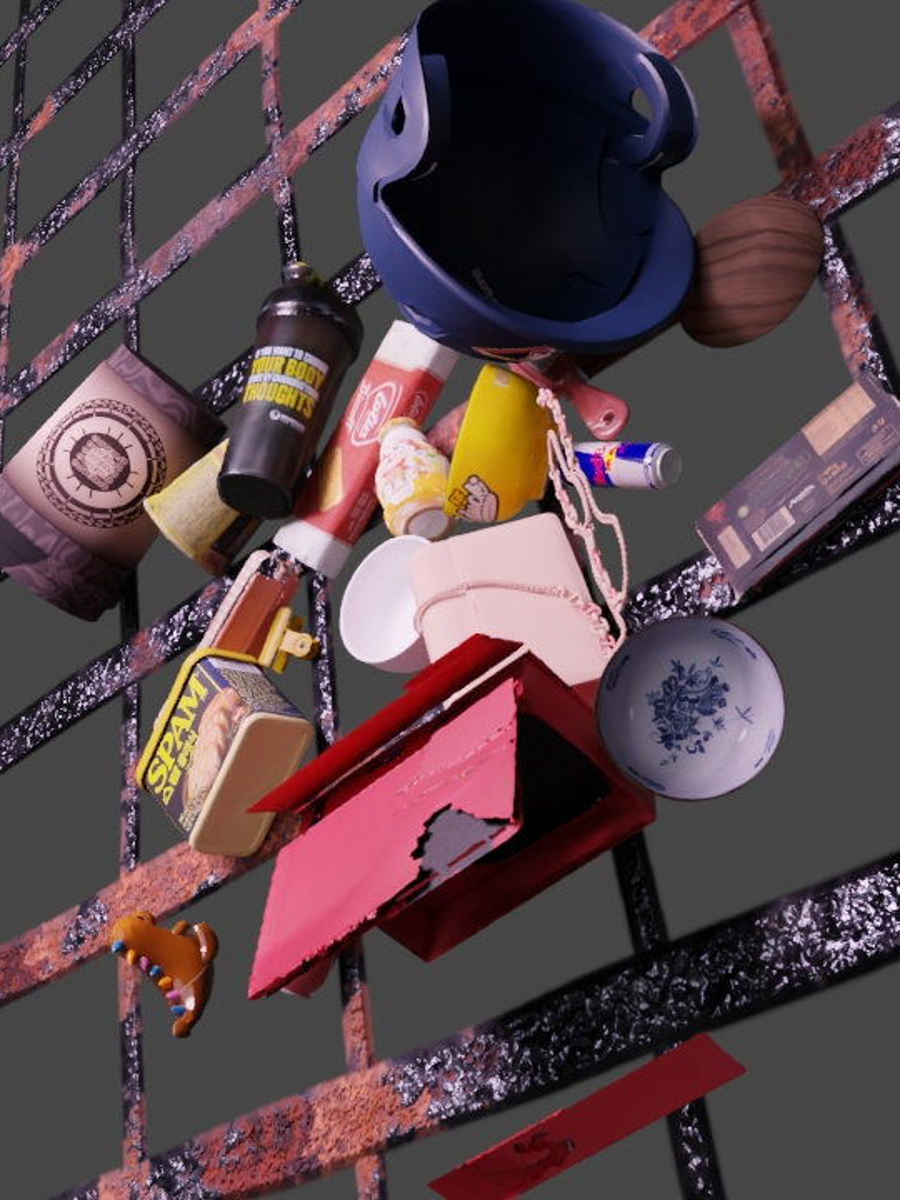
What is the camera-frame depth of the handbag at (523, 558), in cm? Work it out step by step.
Edges: (556, 394), (556, 675)
True size across the line of sight ≈ 18.7 cm
Size in the image = 675 - 394 = 281 px
Focal length ≈ 1530 px
Distance = focal length × true size / size in the image = 1530 × 18.7 / 281 = 101.8 cm
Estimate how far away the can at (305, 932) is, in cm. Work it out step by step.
Edges: (284, 853), (252, 999)
True size across the line of sight ≈ 10.9 cm
Size in the image = √((284 - 252)² + (999 - 853)²) = 149 px
Distance = focal length × true size / size in the image = 1530 × 10.9 / 149 = 111.9 cm
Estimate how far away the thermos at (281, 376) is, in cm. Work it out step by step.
Edges: (327, 284), (231, 510)
True size across the line of sight ≈ 21.2 cm
Size in the image = √((327 - 231)² + (510 - 284)²) = 246 px
Distance = focal length × true size / size in the image = 1530 × 21.2 / 246 = 131.9 cm
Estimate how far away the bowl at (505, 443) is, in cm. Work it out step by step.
Edges: (503, 366), (485, 524)
True size across the line of sight ≈ 11.7 cm
Size in the image = √((503 - 485)² + (524 - 366)²) = 159 px
Distance = focal length × true size / size in the image = 1530 × 11.7 / 159 = 112.6 cm
